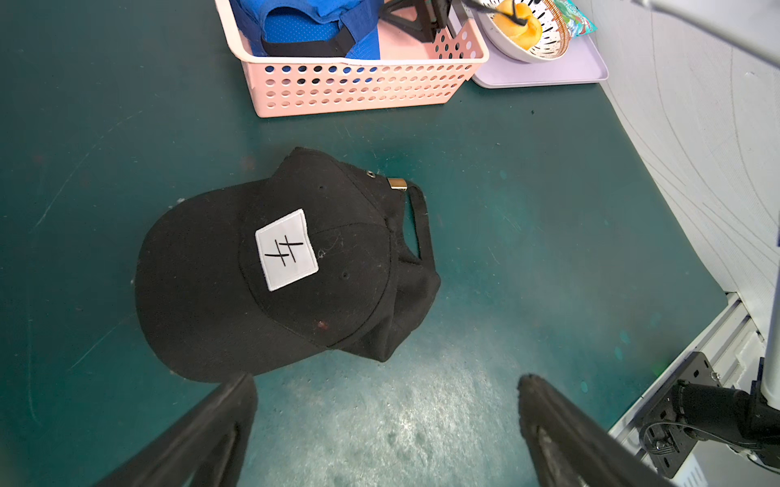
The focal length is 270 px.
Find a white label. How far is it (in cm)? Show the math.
Pixel: (285, 251)
Endpoints: (277, 220), (294, 281)
Size in pixels = √((294 - 277)² + (281 - 220)²) = 63 px
Real size ≈ 4.8 cm
Distance = focal length × real size / size in pixels = 270 × 4.8 / 63 = 20.6 cm
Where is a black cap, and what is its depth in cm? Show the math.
Pixel: (220, 327)
Endpoints: (273, 175), (296, 361)
Size in pixels = √((296 - 273)² + (361 - 175)²) = 187 px
Real size ≈ 15.2 cm
Distance = focal length × real size / size in pixels = 270 × 15.2 / 187 = 21.9 cm
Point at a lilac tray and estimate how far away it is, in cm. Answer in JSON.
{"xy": [581, 66], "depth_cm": 54.7}
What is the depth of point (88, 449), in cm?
19.1
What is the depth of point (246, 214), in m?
0.251
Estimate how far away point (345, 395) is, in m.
0.253
